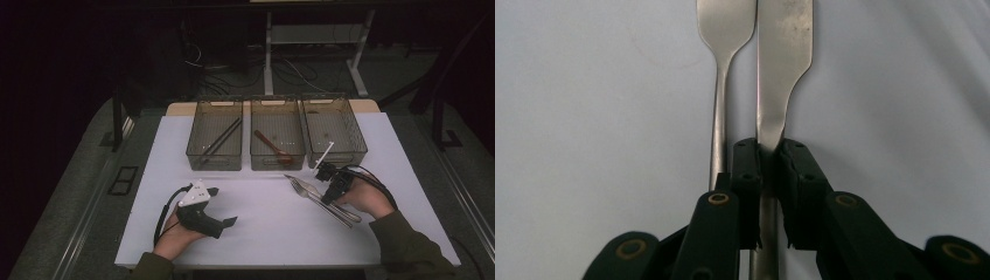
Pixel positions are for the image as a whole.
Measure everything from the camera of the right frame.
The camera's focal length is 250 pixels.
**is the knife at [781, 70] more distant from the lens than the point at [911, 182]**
no

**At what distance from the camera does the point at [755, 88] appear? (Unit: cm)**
Roughly 8.4 cm.

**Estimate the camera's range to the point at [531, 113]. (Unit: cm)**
That's 11.0 cm.

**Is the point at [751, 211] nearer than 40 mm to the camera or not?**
no

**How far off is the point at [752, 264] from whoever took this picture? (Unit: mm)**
Around 92 mm.

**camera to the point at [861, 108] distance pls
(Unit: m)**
That's 0.100 m.

